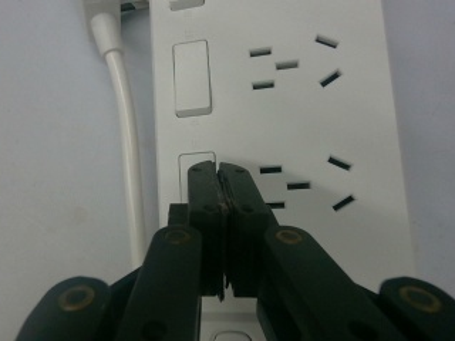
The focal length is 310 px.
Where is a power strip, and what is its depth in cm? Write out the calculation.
Location: (276, 103)
Edge pixels: (158, 150), (397, 139)
Size in the image = √((397 − 158)² + (150 − 139)²) = 239 px
Real size ≈ 8.4 cm
Distance from the camera = focal length × real size ÷ size in the image = 310 × 8.4 ÷ 239 = 10.9 cm
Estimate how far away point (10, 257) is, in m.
0.158
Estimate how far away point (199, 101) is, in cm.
11.9
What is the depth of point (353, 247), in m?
0.104
